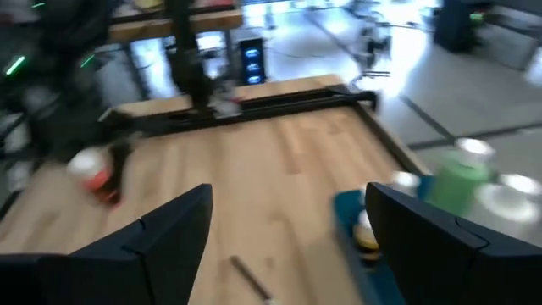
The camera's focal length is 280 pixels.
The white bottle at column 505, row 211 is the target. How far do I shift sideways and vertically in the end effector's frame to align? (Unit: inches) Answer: 9 in to the right, 4 in down
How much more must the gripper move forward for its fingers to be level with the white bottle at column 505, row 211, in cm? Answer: 14 cm
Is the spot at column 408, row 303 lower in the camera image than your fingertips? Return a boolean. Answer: true
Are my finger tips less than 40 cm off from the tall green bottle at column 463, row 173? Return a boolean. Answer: true
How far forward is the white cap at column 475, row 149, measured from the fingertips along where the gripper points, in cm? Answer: 19 cm
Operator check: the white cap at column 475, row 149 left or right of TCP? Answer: right
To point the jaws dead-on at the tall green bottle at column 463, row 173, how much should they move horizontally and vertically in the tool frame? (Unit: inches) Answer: 8 in to the right, 3 in down
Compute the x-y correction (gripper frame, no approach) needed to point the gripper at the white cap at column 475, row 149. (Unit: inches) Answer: 9 in to the right, 2 in down
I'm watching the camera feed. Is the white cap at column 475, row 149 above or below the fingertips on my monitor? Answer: above
